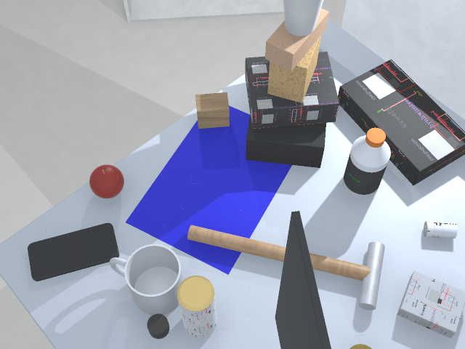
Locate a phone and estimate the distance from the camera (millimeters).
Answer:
(72, 251), 1056 millimeters

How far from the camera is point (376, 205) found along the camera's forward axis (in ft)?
3.636

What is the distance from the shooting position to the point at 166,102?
7.414ft

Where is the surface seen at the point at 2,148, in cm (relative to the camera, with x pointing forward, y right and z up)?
(216.1, -79.1, 8.9)

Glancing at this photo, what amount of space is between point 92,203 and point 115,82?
4.174 feet

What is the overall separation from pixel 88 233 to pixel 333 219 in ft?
1.387

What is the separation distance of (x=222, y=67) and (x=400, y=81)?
1225mm

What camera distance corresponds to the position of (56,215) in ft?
3.615

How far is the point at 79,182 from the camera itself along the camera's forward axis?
208.9 cm

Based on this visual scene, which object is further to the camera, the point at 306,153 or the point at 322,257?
the point at 306,153

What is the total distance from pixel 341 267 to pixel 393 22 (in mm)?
576

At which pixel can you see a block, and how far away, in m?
[212, 110], 1.151 m

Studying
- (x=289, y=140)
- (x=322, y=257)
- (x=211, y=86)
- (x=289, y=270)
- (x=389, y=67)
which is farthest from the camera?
(x=211, y=86)

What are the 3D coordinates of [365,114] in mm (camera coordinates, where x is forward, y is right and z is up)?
(1156, 244, 110)

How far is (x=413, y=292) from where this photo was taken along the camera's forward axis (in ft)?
3.258

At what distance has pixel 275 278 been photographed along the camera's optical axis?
103.8 cm

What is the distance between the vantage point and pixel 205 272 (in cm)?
104.5

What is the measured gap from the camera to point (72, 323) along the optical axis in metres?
1.001

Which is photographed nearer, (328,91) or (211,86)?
(328,91)
